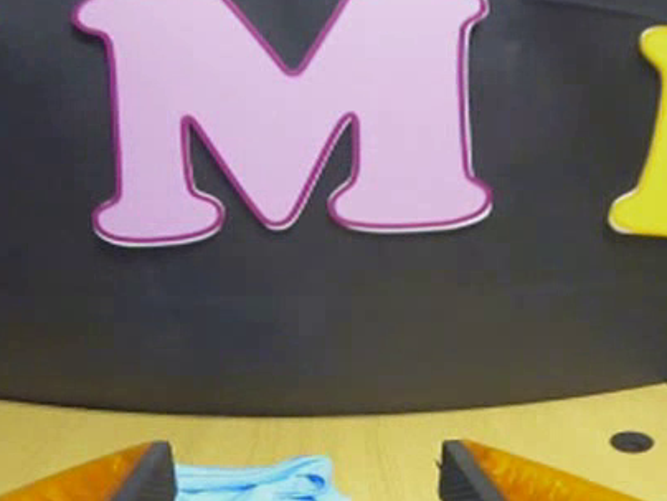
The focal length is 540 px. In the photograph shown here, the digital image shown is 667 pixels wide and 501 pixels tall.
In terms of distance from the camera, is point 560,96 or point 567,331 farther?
point 567,331

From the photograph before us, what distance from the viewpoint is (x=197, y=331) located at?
577 mm

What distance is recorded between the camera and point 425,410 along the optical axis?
65.3 cm

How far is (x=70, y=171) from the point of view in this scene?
0.502 meters

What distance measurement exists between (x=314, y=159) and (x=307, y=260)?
12.1 cm

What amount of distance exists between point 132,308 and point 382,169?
32.4 centimetres

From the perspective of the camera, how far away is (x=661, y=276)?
597mm

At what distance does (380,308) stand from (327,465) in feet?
0.696

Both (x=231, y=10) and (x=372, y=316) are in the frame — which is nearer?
(x=231, y=10)

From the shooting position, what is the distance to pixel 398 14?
18.18 inches

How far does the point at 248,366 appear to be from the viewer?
0.599m

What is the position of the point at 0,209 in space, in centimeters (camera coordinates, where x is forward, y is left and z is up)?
(49.9, 36.8, 5.1)

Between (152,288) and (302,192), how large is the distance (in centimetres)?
20.5

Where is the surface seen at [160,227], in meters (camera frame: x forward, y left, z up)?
(0.521, 0.178, 0.027)

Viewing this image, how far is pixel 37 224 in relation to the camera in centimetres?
51.4

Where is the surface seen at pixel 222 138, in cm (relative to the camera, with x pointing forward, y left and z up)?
(49.2, 10.7, 12.4)

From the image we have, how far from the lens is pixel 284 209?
0.524 meters

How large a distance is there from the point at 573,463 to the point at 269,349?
41.5cm

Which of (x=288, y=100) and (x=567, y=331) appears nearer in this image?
(x=288, y=100)

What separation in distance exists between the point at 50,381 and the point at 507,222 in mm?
601

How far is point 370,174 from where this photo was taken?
0.519 m
